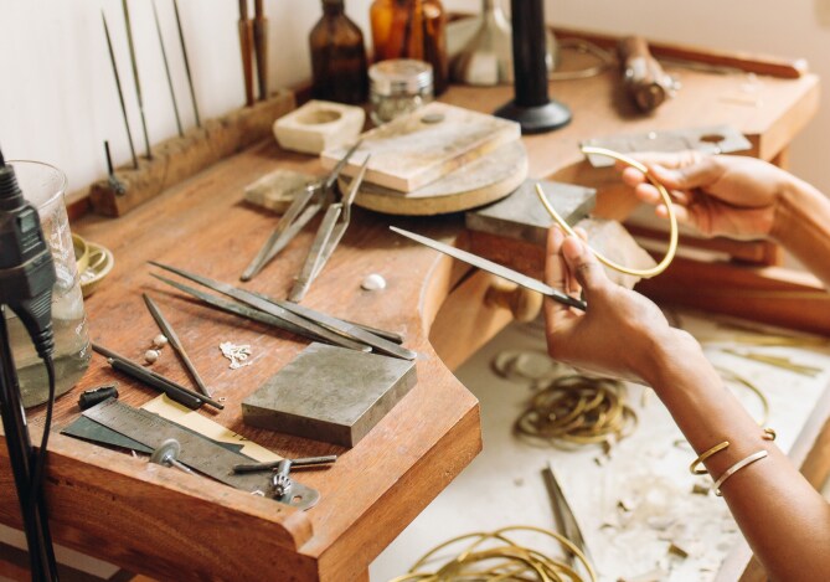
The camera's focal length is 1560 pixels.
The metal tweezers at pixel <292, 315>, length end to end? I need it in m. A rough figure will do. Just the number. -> 0.17
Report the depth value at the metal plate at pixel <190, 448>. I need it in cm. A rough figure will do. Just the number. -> 83
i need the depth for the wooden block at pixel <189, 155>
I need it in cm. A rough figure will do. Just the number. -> 114
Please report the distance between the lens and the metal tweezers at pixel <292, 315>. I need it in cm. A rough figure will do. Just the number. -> 94
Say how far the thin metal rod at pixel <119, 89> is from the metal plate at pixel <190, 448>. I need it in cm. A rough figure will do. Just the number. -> 36
